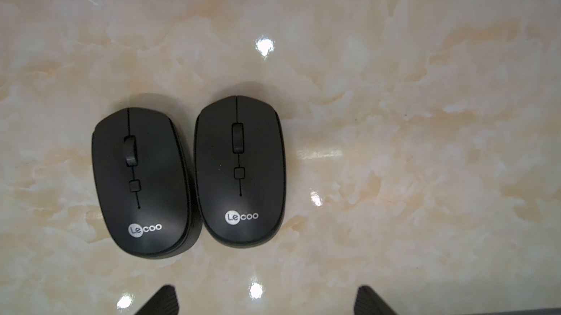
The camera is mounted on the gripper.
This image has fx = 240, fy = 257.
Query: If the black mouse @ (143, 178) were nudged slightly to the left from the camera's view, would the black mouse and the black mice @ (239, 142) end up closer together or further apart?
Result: further apart
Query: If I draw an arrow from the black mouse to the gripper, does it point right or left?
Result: right
